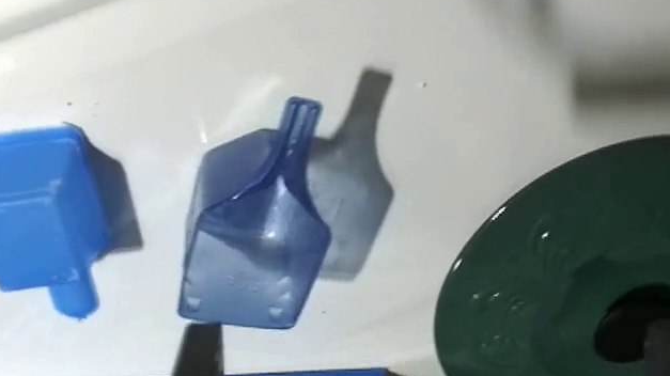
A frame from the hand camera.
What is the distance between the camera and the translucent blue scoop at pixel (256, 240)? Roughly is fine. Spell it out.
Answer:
fifteen inches
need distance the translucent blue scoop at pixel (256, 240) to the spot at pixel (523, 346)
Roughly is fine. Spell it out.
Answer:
nine inches
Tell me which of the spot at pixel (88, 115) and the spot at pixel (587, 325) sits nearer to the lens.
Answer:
the spot at pixel (88, 115)
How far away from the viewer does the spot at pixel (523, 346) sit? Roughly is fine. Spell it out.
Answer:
twenty-one inches
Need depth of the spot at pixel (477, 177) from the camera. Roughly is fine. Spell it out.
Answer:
eighteen inches
